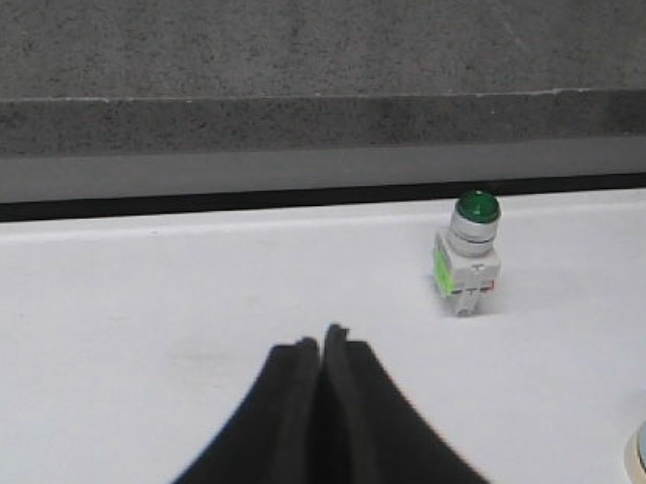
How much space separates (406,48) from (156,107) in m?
0.185

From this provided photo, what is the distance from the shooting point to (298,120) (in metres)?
0.481

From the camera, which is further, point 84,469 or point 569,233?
point 569,233

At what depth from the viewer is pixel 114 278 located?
47.4cm

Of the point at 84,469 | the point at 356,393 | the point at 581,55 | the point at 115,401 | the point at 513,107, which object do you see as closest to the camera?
the point at 356,393

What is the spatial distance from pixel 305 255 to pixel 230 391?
0.119m

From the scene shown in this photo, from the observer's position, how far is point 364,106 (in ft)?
1.588

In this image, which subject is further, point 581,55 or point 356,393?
point 581,55

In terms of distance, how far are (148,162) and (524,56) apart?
0.895 ft

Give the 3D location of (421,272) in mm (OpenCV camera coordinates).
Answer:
(65, 20, 506)

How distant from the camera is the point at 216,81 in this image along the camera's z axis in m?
0.474

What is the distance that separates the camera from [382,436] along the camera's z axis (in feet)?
0.291

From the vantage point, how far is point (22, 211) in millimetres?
512

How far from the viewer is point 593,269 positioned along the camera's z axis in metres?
0.525

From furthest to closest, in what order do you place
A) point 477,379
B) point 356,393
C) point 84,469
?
point 477,379, point 84,469, point 356,393

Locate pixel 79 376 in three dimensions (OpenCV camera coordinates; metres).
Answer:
(-0.132, 0.073, 0.418)

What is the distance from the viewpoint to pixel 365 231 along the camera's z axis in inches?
20.85

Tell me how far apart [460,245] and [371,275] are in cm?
7.5

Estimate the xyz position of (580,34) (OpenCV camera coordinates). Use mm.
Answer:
(194, -157, 574)

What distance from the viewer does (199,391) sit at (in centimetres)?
41.9

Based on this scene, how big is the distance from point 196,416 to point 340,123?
204 mm

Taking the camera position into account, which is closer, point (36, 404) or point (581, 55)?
point (36, 404)

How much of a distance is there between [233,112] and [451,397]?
0.214 meters
